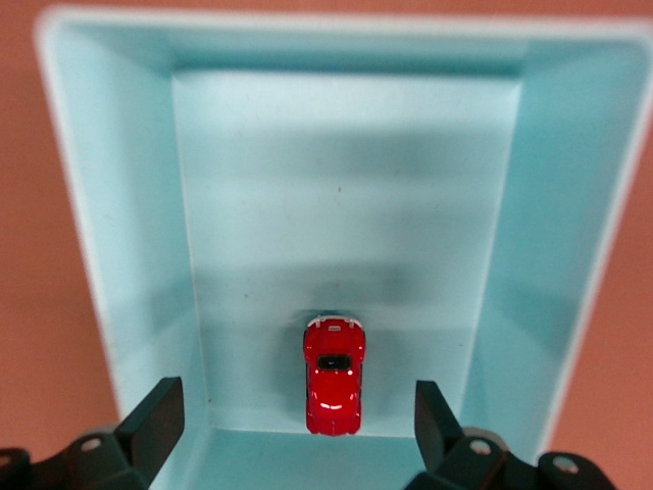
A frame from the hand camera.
Ignore everything else; how wide is the toy at pixel (334, 375)? Measure in mm. Digits only. 40
What is the maximum extent of the toy at pixel (334, 375)? Measure in mm. Digits only. 88
What's the z-distance of the toy at pixel (334, 375) from the camera? Measure in mm. Digits only. 277
